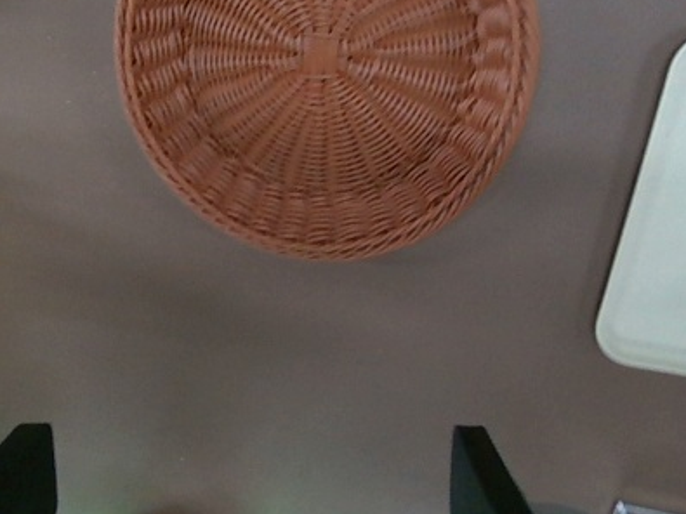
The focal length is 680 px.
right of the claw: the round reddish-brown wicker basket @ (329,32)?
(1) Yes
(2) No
(1)
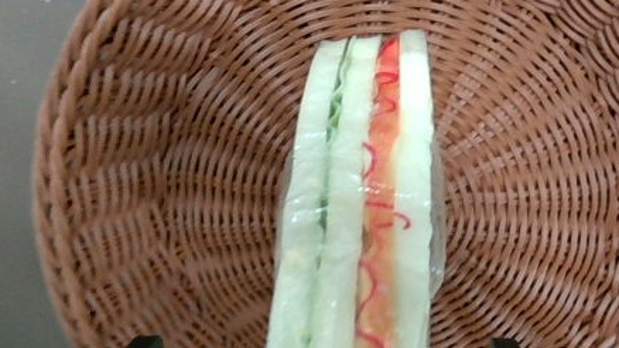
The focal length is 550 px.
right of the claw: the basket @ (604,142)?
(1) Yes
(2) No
(1)
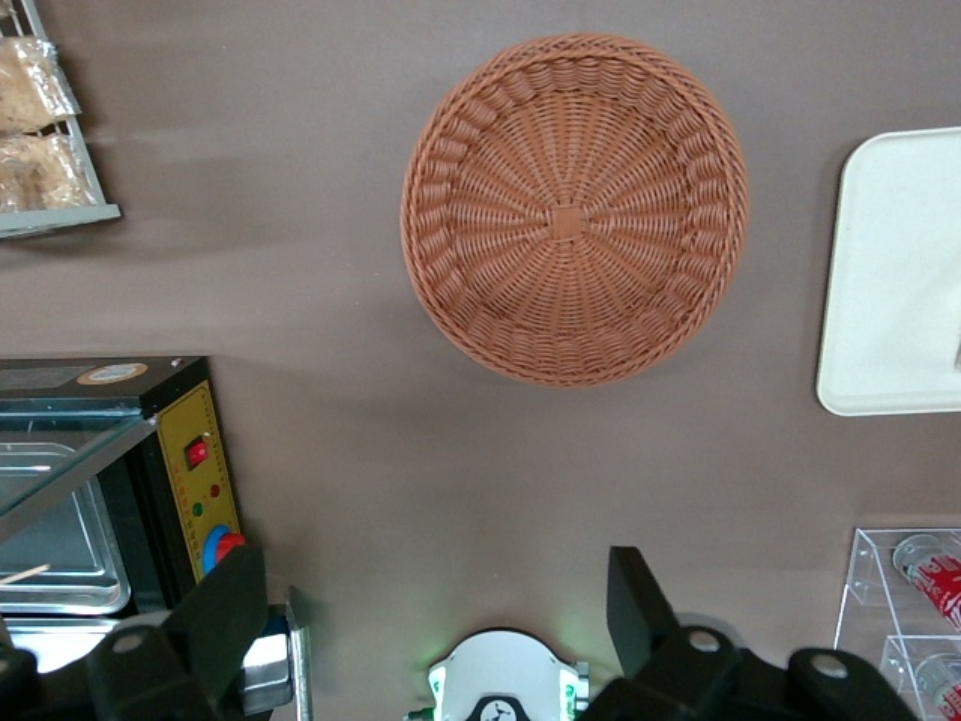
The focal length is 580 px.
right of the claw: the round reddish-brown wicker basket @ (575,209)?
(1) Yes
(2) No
(1)
